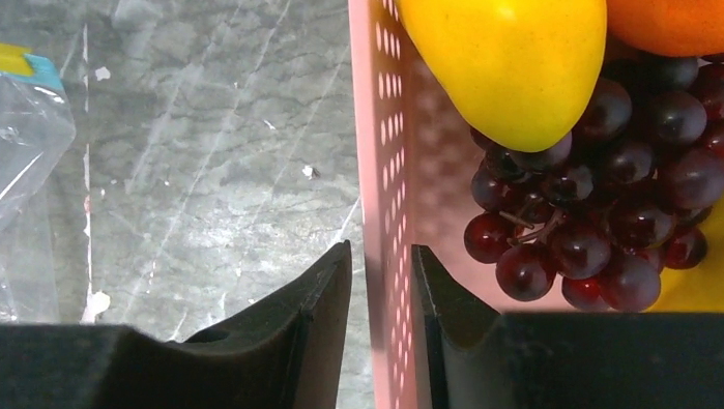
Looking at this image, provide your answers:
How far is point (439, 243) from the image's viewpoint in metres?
0.222

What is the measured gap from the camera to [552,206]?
0.519ft

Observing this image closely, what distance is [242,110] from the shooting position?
8.76 inches

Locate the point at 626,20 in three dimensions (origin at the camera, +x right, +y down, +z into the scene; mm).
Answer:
(76, -53, 121)

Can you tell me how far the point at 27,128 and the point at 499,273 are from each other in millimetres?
245

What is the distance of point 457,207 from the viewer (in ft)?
0.708

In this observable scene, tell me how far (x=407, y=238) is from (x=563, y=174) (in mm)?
75

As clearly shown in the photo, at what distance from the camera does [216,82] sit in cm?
22.1

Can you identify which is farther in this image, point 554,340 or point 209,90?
point 209,90

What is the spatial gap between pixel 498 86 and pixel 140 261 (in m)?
0.219

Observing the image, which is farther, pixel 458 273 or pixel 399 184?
pixel 458 273

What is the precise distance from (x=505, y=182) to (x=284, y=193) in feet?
0.372

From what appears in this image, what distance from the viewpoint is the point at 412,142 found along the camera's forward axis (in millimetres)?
211

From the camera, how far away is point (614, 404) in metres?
0.029

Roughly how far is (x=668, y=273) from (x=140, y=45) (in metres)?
0.262

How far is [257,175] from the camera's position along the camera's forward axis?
23.0 centimetres

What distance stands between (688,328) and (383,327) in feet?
0.392

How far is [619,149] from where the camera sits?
14.4 cm

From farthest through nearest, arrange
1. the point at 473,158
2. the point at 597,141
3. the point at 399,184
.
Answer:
the point at 473,158
the point at 399,184
the point at 597,141

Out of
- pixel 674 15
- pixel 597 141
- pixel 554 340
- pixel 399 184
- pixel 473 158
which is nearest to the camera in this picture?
pixel 554 340

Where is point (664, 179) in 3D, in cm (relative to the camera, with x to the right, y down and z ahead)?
(10.1, -0.8, 14.1)

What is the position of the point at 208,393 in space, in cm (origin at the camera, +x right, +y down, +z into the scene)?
(-1.6, 2.0, 4.8)
